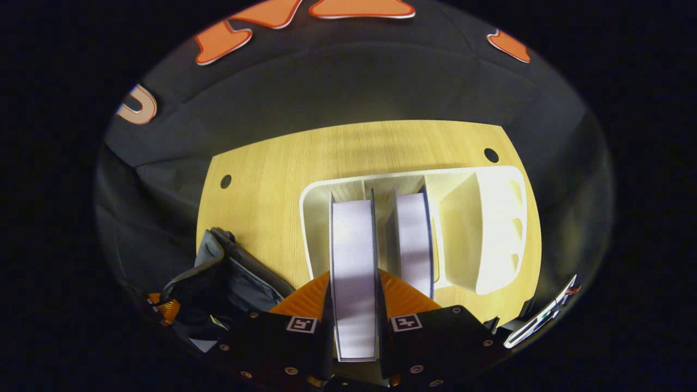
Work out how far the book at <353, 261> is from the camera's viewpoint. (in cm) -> Its depth is about 12.1 cm.
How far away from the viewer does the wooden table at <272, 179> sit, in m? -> 0.472 m.
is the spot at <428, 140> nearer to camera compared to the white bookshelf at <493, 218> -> No.
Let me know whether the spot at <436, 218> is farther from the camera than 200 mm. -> Yes.
